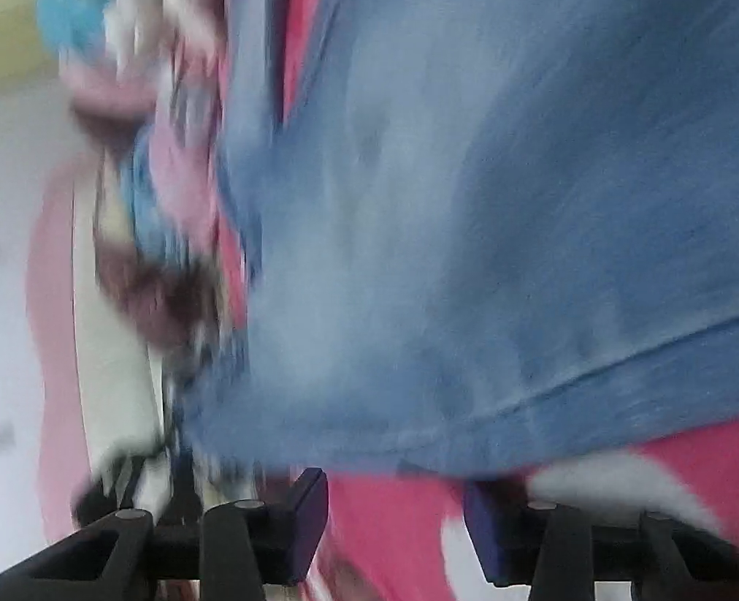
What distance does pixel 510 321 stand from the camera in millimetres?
119

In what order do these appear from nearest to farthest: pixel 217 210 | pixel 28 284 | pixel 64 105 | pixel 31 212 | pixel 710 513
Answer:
pixel 710 513 → pixel 217 210 → pixel 28 284 → pixel 31 212 → pixel 64 105

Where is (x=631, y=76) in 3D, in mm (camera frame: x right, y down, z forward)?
(39, -35, 72)

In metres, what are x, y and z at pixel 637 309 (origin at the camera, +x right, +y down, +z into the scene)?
(0.044, 0.001, 0.083)

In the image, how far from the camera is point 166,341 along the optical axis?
41.59 inches

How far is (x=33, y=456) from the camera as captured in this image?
3.737ft

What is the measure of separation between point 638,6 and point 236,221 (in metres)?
0.536

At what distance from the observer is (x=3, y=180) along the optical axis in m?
1.577

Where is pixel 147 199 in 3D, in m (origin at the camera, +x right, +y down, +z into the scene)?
(-0.483, -0.227, 1.118)

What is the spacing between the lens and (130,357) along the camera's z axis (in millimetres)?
1216

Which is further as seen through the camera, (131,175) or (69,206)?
(69,206)

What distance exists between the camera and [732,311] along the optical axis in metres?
0.065

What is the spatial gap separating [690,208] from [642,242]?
12 mm

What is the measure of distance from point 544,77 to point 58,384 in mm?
1389

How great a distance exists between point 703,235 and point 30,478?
4.710 feet

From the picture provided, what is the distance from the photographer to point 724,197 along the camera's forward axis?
62mm

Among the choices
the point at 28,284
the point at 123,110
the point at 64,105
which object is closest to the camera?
the point at 123,110

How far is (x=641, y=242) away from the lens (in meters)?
0.079

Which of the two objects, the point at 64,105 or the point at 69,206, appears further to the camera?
the point at 64,105

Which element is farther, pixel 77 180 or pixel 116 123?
pixel 77 180

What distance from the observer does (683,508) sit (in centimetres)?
8.2

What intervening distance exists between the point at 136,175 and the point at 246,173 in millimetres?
824
